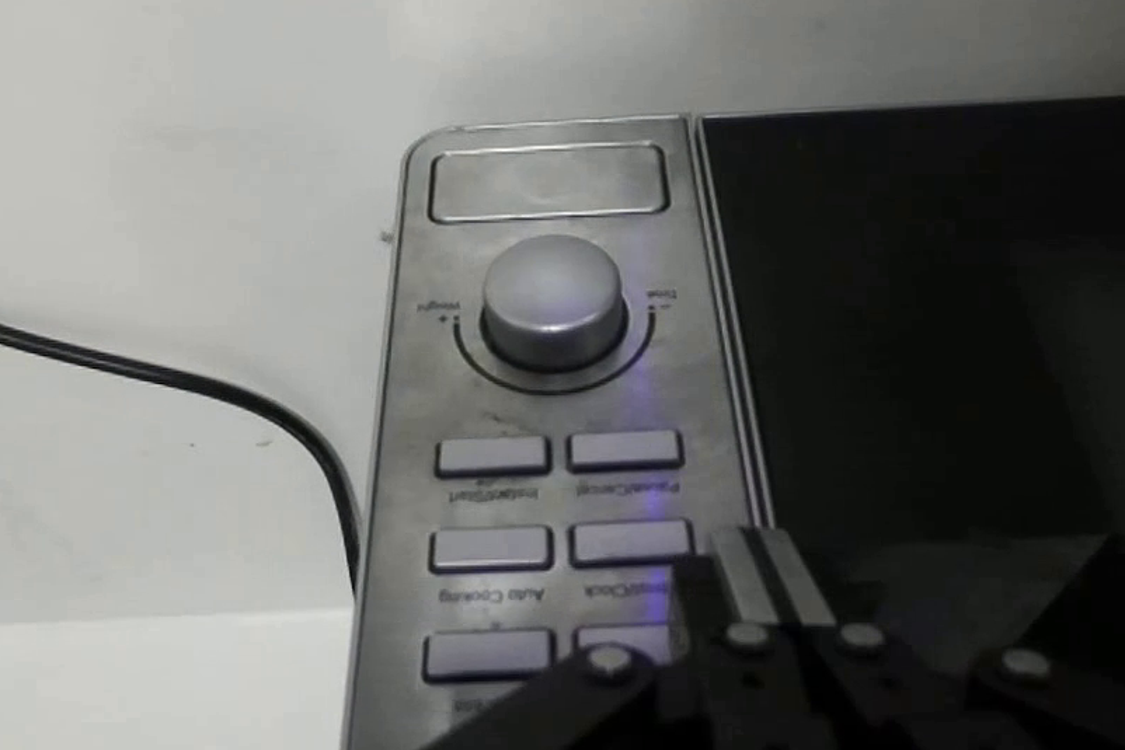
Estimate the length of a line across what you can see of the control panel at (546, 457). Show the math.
True span ~ 8.0 cm
Opposite edges: (373, 440), (761, 480)
Apparent span = sqrt((761 - 373)**2 + (480 - 440)**2) = 390 px
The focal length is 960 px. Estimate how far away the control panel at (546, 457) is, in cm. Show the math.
Distance = focal length * true span / apparent span = 960 * 8.0 / 390 = 19.7 cm
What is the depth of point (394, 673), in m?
0.17
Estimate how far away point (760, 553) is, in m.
0.15
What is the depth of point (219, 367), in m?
0.35
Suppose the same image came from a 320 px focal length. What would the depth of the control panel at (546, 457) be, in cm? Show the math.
Distance = focal length * true span / apparent span = 320 * 8.0 / 390 = 6.6 cm
